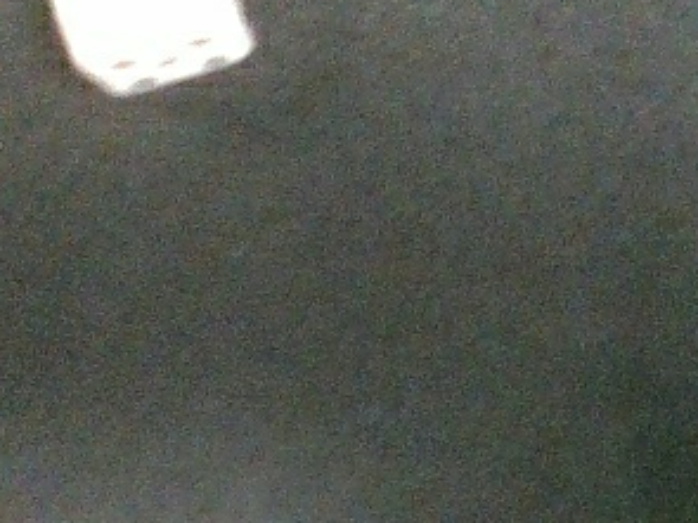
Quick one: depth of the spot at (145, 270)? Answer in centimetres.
The camera is 17 centimetres from the spot at (145, 270).

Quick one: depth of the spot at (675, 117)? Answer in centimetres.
The camera is 16 centimetres from the spot at (675, 117).

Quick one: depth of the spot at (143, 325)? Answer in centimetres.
The camera is 17 centimetres from the spot at (143, 325).

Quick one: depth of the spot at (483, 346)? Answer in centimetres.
The camera is 16 centimetres from the spot at (483, 346).

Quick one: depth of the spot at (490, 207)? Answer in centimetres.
The camera is 16 centimetres from the spot at (490, 207).

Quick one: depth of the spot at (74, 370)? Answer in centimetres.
The camera is 17 centimetres from the spot at (74, 370).

